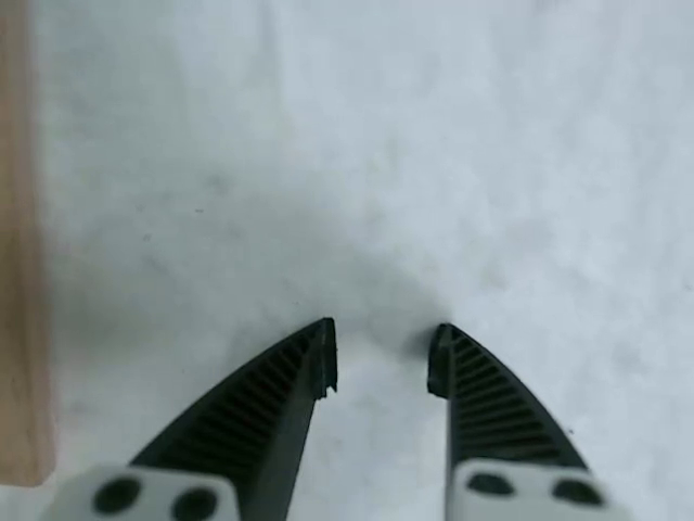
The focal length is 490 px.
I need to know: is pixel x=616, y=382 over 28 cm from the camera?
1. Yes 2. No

2

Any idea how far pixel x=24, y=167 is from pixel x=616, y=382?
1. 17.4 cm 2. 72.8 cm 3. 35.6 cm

1

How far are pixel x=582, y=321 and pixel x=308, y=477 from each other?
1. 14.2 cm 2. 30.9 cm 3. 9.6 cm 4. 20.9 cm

3

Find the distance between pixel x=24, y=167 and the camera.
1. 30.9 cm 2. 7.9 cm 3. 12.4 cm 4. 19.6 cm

3

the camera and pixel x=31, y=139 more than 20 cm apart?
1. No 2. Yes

1

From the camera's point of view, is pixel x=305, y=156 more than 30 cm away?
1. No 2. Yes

1

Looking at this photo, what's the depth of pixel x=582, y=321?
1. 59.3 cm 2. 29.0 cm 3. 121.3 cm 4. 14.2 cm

4

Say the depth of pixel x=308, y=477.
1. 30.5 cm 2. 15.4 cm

2

